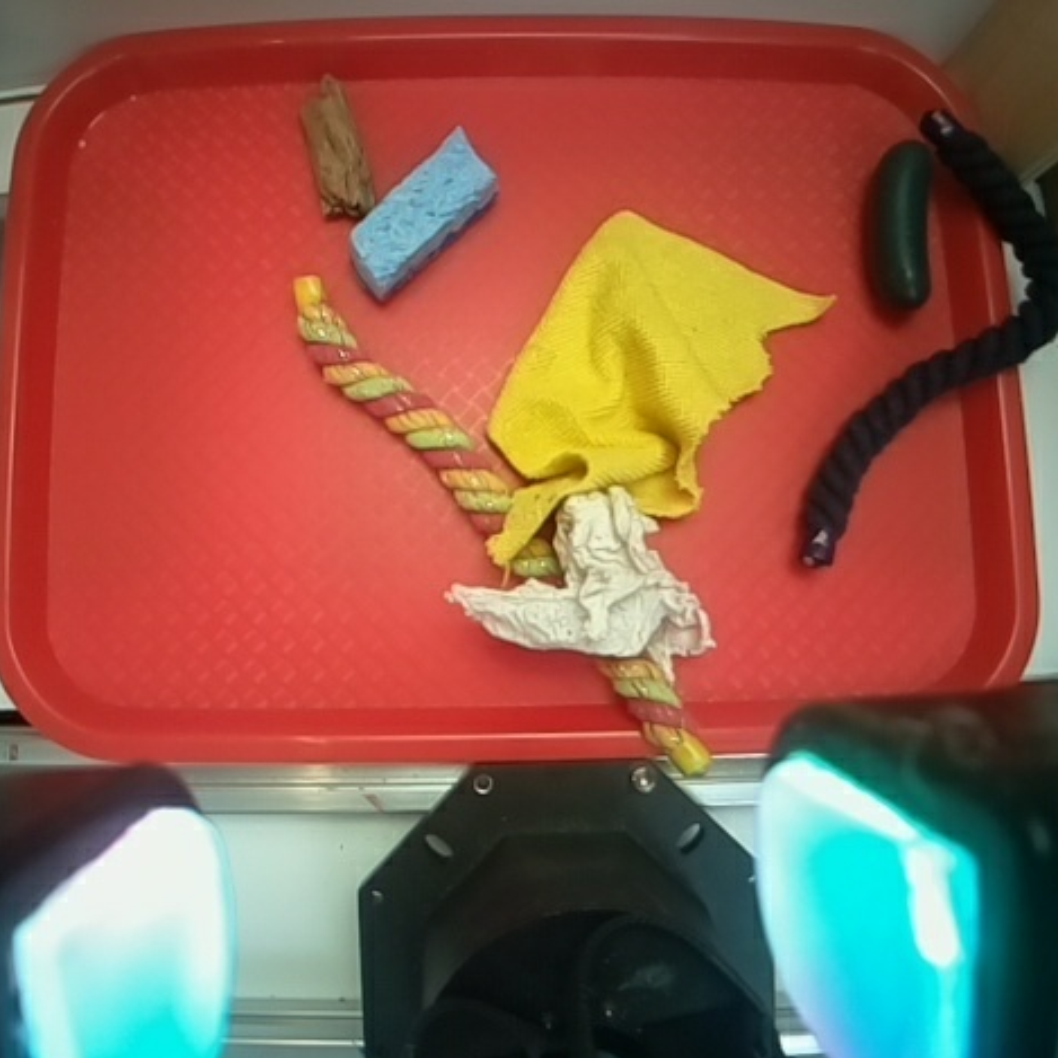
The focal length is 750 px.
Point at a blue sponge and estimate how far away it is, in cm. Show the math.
Position in the image: (422, 208)
Endpoints: (358, 276), (481, 159)
Apparent span = sqrt((481 - 358)^2 + (276 - 159)^2) = 170 px
Real span ≈ 6.7 cm
Distance = focal length * real span / apparent span = 750 * 6.7 / 170 = 29.6 cm
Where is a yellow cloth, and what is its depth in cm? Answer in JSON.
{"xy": [650, 362], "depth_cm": 27.3}
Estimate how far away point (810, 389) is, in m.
0.298
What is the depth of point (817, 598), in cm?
29.2
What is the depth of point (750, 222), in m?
0.304
